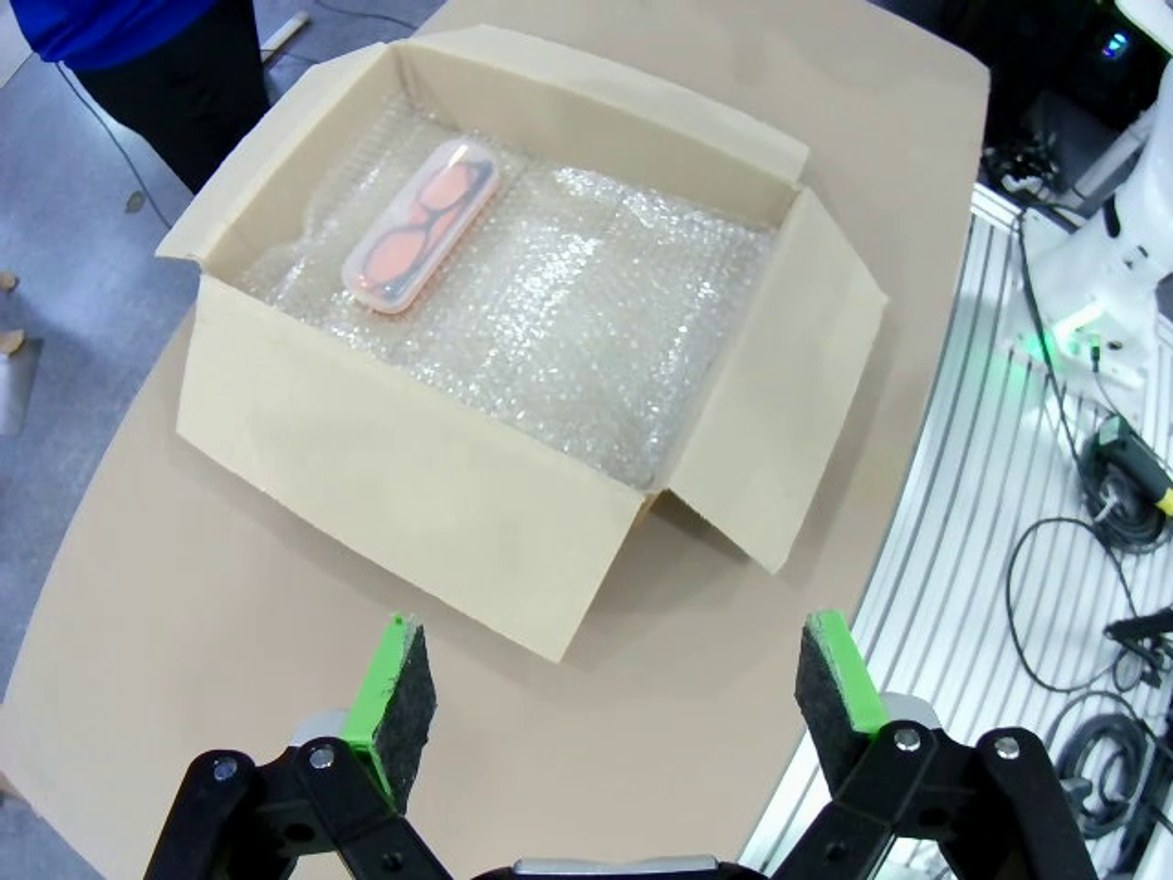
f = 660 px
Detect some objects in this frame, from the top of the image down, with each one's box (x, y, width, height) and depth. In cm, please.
- open cardboard box: [158, 28, 727, 632]; 39.1 cm
- clear bubble wrap: [227, 97, 548, 393]; 49.8 cm
- orange glasses: [343, 139, 156, 175]; 48.4 cm

